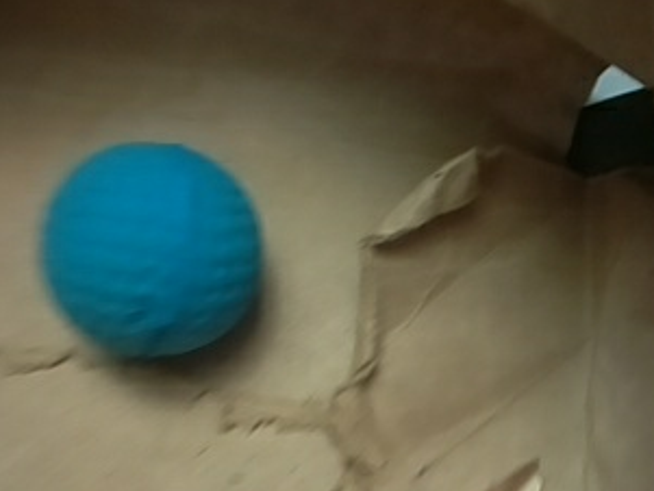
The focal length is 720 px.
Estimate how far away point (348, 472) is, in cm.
15.1
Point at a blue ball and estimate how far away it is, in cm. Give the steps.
Pixel: (151, 233)
Endpoints: (42, 250), (259, 250)
Size in the image = 259 - 42 = 217 px
True size ≈ 3.8 cm
Distance = focal length · true size / size in the image = 720 · 3.8 / 217 = 12.6 cm
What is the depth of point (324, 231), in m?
0.165
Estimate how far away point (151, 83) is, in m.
0.165
